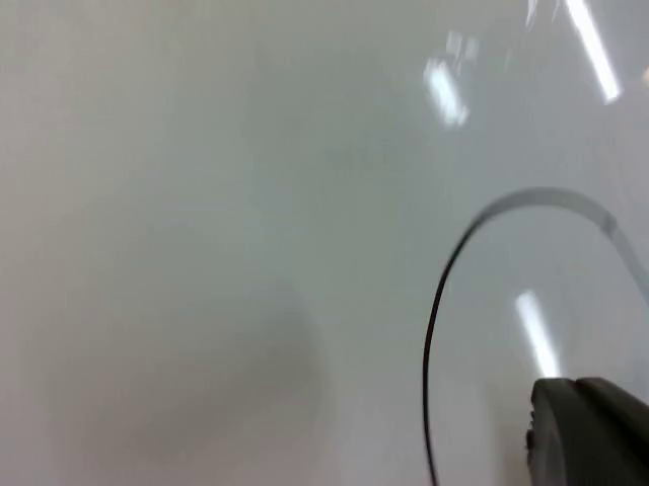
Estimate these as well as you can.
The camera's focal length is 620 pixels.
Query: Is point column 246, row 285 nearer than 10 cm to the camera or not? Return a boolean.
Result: False
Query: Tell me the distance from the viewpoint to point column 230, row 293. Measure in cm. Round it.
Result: 18 cm.
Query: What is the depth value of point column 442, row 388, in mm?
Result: 209 mm from the camera.
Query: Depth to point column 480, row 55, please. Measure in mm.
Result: I'd estimate 259 mm.
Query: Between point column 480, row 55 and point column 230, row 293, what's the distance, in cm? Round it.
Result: roughly 15 cm
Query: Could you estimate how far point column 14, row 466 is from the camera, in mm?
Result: Around 141 mm.
